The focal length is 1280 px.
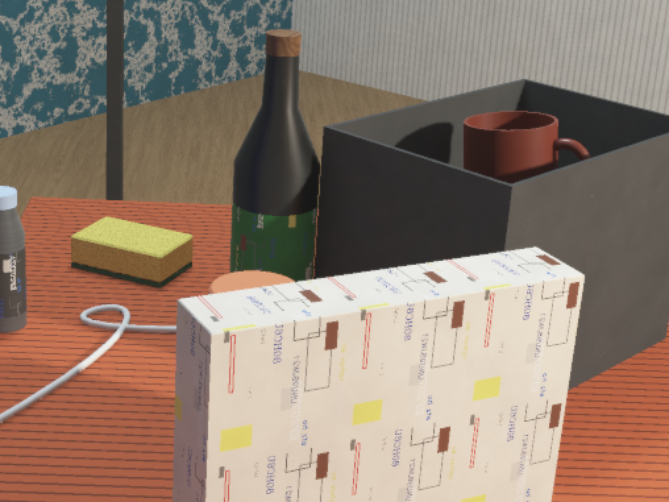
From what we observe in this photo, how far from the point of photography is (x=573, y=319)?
35.39 inches

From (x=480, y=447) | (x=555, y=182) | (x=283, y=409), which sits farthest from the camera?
(x=555, y=182)

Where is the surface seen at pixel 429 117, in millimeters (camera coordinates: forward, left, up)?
(1219, -90, 126)

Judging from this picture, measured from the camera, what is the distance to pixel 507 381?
89.0cm

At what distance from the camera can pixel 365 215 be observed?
3.628ft

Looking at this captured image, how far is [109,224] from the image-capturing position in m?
1.37

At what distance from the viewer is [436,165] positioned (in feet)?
3.41

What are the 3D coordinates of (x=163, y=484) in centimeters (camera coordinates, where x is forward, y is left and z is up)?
(97.0, 13.0, -17.8)

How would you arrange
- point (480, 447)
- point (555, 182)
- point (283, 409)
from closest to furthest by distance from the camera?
1. point (283, 409)
2. point (480, 447)
3. point (555, 182)

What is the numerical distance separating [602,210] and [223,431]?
46.1 cm

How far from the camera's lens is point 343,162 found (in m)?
1.11

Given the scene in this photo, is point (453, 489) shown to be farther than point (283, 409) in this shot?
Yes

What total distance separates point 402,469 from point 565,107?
1.787 ft

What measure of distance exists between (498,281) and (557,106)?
478 mm

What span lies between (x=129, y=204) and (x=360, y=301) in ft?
2.53

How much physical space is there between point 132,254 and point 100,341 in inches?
5.80

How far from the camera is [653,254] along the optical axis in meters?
1.21

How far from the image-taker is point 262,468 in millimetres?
815

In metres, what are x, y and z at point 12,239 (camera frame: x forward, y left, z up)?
(1.161, 0.296, 0.011)

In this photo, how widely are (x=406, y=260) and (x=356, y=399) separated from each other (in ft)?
0.90

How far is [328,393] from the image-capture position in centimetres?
81.9
